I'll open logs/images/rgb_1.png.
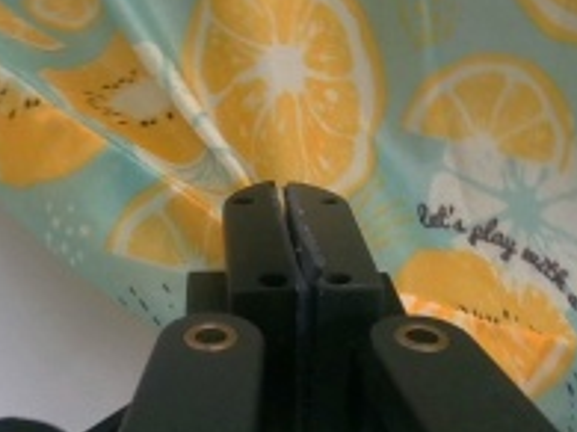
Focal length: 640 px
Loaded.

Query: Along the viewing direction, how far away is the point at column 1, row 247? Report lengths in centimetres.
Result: 17.6 cm
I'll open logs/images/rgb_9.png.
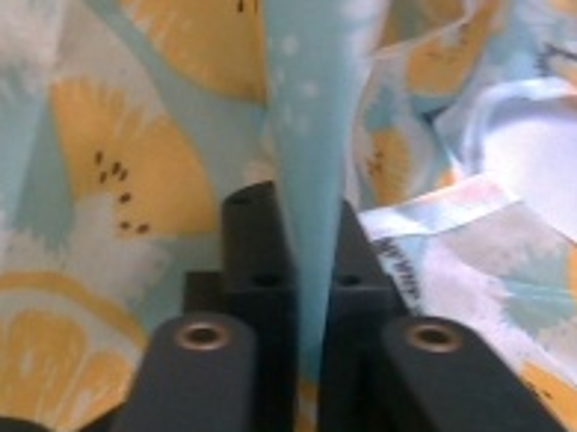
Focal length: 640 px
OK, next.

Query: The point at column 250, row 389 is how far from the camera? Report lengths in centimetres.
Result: 6.6 cm
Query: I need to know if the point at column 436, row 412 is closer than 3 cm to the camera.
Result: no
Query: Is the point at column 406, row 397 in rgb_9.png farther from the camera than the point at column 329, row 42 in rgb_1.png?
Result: no
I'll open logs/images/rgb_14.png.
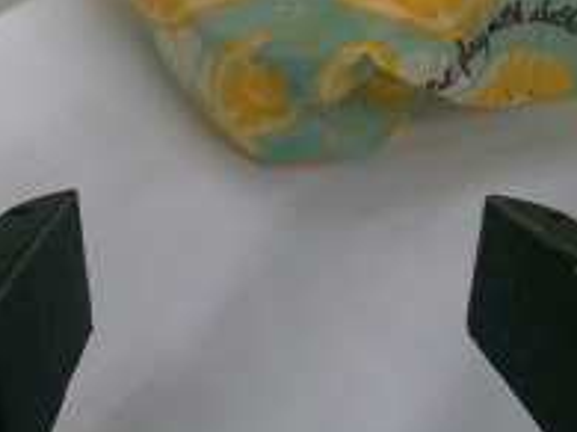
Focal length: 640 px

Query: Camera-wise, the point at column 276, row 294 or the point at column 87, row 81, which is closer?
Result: the point at column 276, row 294
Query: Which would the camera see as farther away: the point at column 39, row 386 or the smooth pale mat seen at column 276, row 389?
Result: the smooth pale mat seen at column 276, row 389
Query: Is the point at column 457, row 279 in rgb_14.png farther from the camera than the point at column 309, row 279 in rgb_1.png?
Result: yes
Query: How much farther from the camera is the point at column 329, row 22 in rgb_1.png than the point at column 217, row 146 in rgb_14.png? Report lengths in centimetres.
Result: 3.7 cm
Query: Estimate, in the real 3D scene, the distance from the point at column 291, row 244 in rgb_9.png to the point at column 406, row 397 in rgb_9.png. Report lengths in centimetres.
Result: 3.6 cm
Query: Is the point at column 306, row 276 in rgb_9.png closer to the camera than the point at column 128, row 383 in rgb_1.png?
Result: yes
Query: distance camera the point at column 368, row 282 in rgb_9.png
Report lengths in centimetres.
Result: 8.9 cm
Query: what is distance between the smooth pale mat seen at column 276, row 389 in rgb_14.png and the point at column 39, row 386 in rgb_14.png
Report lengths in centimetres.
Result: 7.5 cm
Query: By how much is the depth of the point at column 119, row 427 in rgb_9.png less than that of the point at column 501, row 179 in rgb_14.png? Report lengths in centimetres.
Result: 14.6 cm
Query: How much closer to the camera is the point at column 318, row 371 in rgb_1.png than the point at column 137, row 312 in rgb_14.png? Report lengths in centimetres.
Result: 6.4 cm
